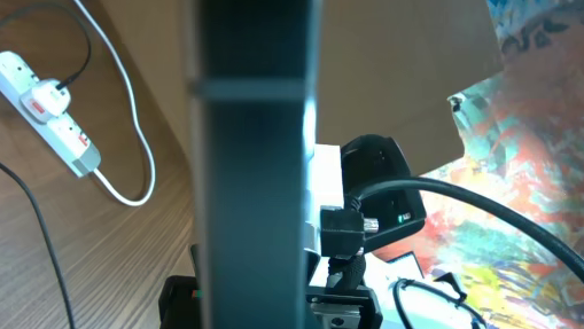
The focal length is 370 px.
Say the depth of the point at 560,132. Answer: 7.9ft.
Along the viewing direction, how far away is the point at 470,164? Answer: 8.2ft.
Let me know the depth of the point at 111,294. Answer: 1.8ft.
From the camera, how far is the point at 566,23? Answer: 7.3ft.
